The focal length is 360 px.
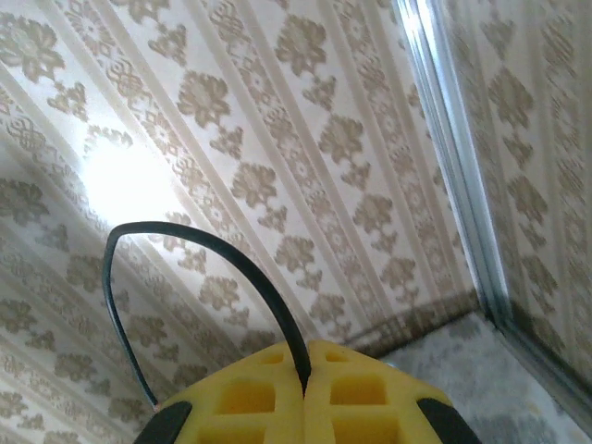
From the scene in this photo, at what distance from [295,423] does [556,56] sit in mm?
375

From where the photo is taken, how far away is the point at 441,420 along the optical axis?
0.057m

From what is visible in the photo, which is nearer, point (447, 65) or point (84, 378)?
point (447, 65)

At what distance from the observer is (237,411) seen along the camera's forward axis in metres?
0.073

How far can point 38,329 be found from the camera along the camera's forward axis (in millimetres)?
562

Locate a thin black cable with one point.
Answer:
[199, 235]

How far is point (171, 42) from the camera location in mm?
425

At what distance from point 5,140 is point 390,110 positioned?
49.9cm

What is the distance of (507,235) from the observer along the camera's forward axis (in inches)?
21.39

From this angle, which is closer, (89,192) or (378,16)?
(378,16)

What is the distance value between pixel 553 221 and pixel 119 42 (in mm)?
550

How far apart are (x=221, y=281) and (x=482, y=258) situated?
1.466 feet

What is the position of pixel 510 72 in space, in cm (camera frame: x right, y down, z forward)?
(21.7, -15.3, 36.7)

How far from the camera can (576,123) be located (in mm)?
320

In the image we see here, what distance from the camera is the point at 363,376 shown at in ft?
0.235

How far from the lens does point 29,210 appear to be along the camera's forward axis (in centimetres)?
48.0

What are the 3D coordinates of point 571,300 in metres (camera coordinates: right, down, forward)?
(0.357, 0.103, 0.468)

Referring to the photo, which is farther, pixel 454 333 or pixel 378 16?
pixel 454 333
